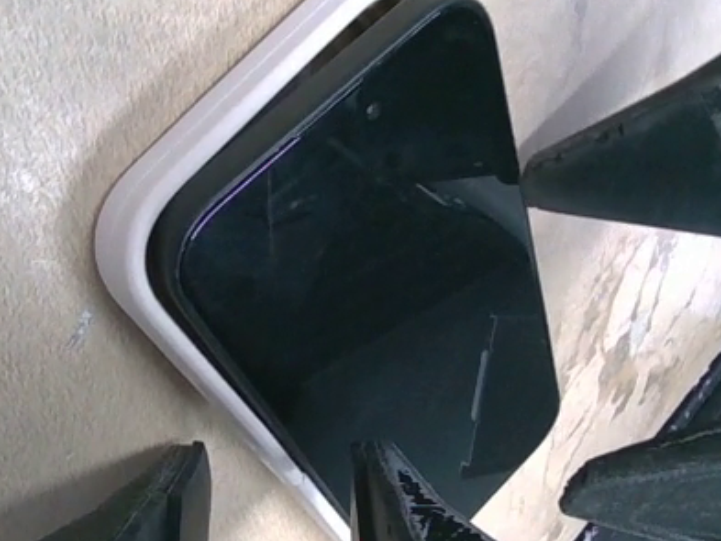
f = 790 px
Give me the depth of the phone seen at 360,272. Answer in mm.
140 mm

Along the viewing direction, how far away is the spot at pixel 397,142 in mm?
133 mm

What's the camera depth reading for the spot at pixel 408,406 in mm?
168 mm

Taking depth into account, what's the distance between the spot at pixel 307,270 and the phone seen at 360,272 in mm?
13 mm

What depth does the camera see the spot at pixel 188,246 at in mm?
112 mm

